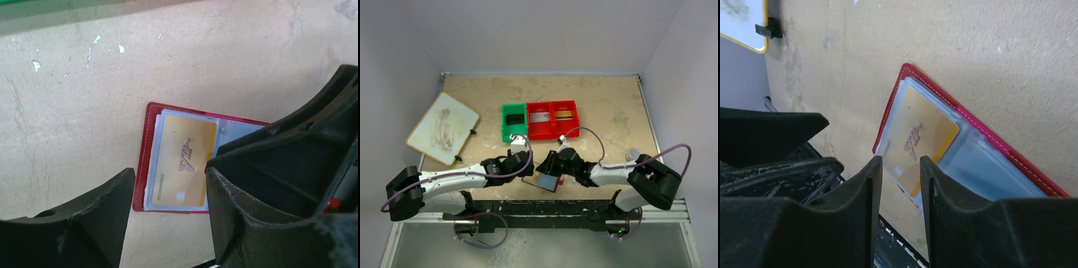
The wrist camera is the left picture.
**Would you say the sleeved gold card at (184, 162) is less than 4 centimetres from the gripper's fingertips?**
no

